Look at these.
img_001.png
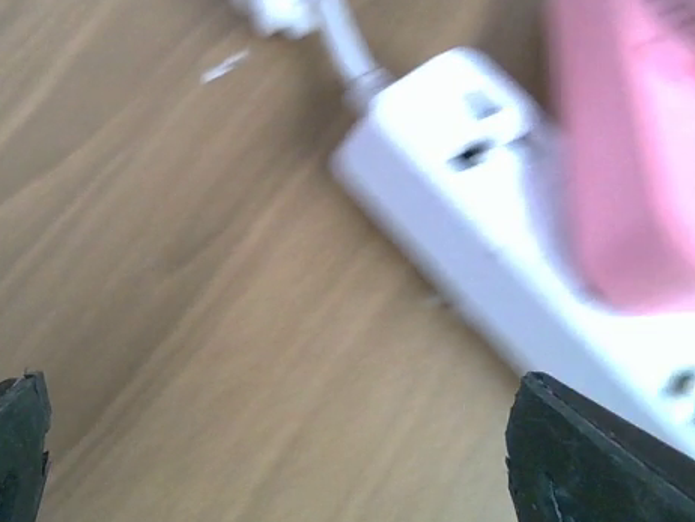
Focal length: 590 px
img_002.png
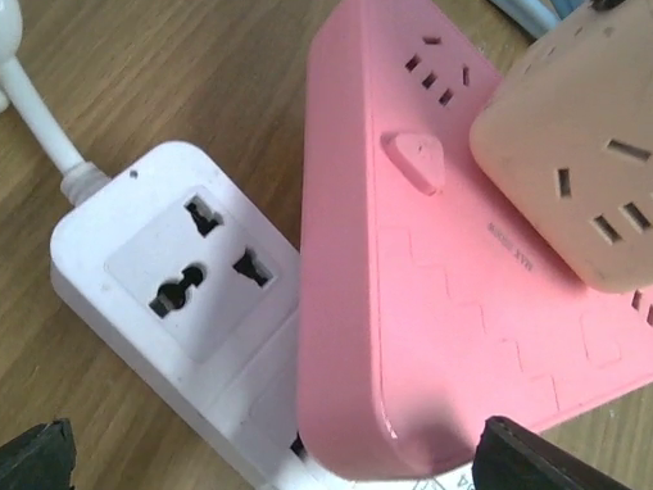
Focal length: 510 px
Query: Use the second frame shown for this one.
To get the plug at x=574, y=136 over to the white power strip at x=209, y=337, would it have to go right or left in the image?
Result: left
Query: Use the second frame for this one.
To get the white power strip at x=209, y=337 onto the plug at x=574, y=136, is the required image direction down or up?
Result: up
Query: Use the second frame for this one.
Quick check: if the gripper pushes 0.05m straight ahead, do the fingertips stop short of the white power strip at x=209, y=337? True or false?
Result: False.
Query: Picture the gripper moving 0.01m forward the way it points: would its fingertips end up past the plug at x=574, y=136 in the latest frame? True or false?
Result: False.
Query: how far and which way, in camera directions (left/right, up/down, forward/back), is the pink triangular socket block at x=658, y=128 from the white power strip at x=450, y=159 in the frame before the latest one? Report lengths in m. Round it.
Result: right by 0.05, up by 0.01, back by 0.02
